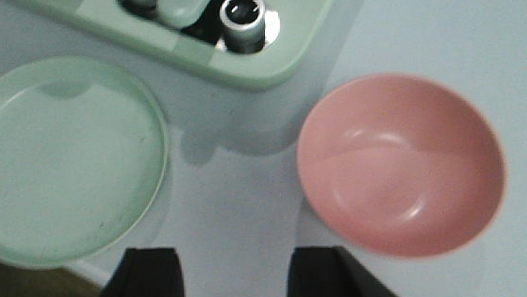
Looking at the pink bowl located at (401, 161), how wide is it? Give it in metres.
~0.145 m
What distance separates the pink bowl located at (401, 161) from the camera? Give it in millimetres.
~360 mm
